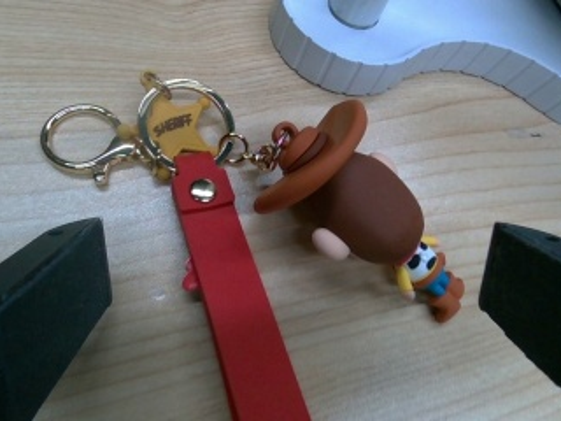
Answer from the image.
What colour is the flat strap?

Red

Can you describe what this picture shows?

A keychain with a strap, a star-shaped charm and a cowboy figurine lies on a wooden surface between two black gripper fingers.

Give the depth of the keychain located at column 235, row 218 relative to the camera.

around 10.9 cm

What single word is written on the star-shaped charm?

Sheriff

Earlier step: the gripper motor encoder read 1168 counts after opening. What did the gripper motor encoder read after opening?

1168 counts

